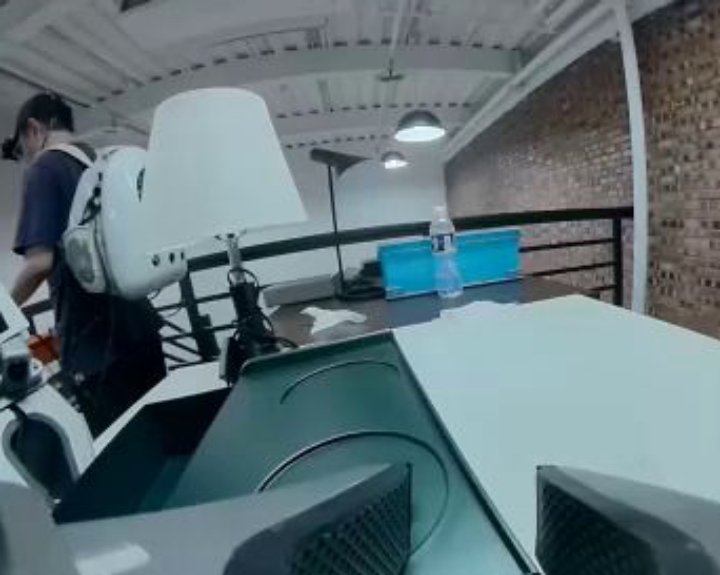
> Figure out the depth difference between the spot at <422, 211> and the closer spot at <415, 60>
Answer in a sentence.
Along the optical axis, the spot at <422, 211> is offset behind the spot at <415, 60> by 1.9 m.
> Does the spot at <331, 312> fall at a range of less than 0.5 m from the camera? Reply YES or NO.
NO
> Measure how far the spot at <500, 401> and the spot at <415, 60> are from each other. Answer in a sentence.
The segment joining the spot at <500, 401> and the spot at <415, 60> has a length of 4.2 m.
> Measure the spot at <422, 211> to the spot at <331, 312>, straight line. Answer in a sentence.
The 3D distance between the spot at <422, 211> and the spot at <331, 312> comes to 4.8 m.
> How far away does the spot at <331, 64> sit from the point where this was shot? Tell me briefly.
The spot at <331, 64> is at a depth of 3.5 m.
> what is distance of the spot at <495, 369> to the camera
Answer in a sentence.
The spot at <495, 369> lies at roughly 0.3 m from the camera.
